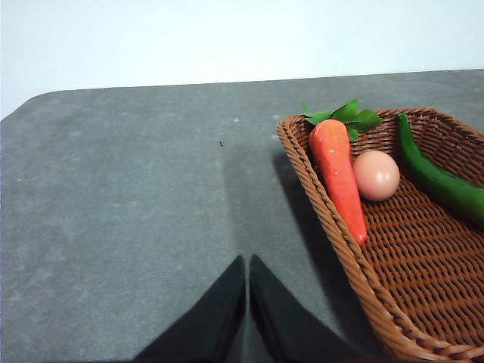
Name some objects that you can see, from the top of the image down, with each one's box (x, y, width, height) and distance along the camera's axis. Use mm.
brown wicker basket: [278, 108, 206, 253], 259 mm
orange carrot: [309, 119, 58, 125], 336 mm
brown egg: [353, 150, 47, 51], 317 mm

